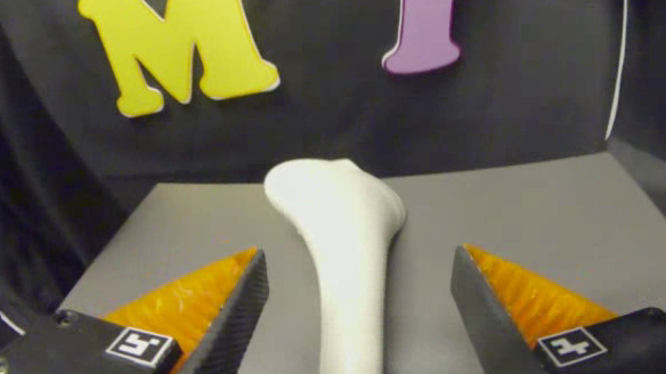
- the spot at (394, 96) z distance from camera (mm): 671
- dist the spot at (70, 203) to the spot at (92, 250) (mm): 62
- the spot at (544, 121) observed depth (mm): 643
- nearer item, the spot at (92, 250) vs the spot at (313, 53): spot at (92, 250)
